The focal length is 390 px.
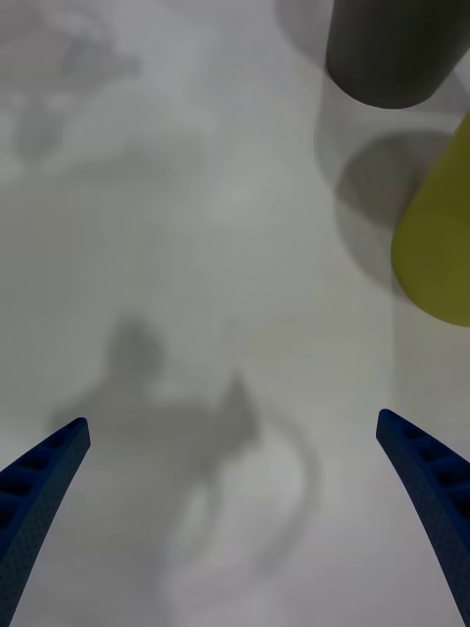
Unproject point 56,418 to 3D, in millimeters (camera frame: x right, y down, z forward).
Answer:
(-166, 97, 363)

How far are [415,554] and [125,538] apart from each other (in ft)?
0.856

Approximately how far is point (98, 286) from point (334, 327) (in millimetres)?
249

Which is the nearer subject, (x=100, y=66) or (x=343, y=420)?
(x=343, y=420)

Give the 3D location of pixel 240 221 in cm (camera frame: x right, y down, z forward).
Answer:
(1.0, -10.5, 42.8)

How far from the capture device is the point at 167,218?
0.427m

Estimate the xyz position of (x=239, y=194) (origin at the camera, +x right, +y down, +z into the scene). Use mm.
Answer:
(10, -138, 437)

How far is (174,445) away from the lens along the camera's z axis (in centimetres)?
36.3

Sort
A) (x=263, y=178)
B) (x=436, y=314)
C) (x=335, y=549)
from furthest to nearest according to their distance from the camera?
(x=263, y=178), (x=436, y=314), (x=335, y=549)

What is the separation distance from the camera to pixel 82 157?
1.453 ft

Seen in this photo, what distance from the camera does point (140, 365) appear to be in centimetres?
38.2

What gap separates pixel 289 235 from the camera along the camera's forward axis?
424mm

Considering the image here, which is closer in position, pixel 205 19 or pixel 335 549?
pixel 335 549

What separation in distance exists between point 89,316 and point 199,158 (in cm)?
22.2

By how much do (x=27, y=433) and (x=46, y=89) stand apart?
0.404 m

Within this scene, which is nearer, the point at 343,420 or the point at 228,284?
the point at 343,420

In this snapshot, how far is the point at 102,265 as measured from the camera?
0.408 m

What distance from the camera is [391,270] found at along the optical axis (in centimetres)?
41.4

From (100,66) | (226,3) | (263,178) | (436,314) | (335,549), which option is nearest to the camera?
(335,549)

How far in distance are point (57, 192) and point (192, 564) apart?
1.324 feet

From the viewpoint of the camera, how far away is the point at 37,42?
0.484 m

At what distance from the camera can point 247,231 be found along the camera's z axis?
1.393 feet

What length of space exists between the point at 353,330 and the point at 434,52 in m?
0.301
